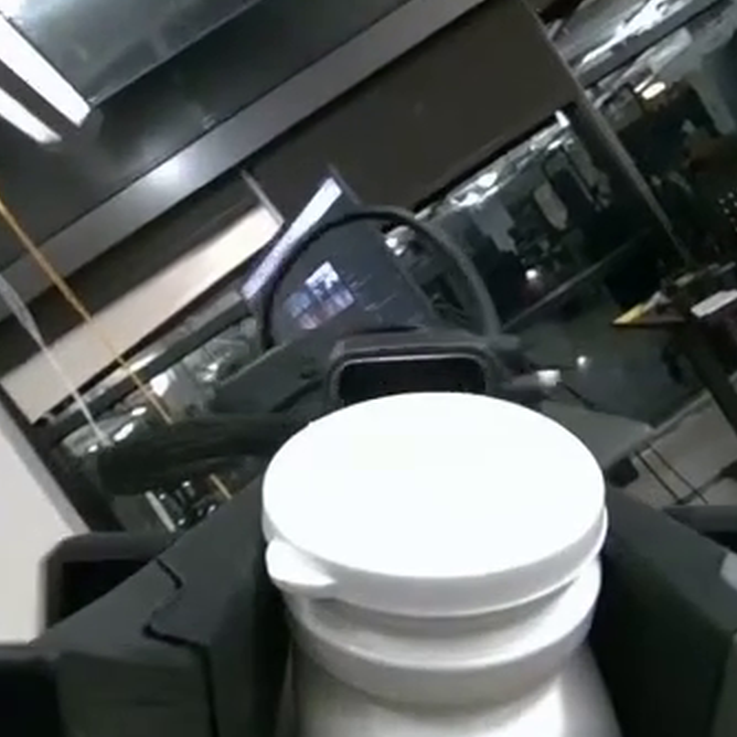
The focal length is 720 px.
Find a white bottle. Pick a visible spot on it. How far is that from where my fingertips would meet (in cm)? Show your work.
Where the fingertips would meet: pixel (427, 494), depth: about 10.9 cm
White bottle: pixel (435, 526), depth: about 7.6 cm
Forward = object depth - fingertip depth = 7.6 - 10.9 = -3.3 cm
Right of the fingertips: about -0.2 cm
Down from the fingertips: about -0.2 cm
Distance = sqrt(forward^2 + right^2 + down^2) = sqrt((-3.3)^2 + (-0.2)^2 + (-0.2)^2) = 3.3 cm
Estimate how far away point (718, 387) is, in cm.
249.0
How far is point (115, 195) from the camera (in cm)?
334.7
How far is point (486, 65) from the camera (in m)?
3.401
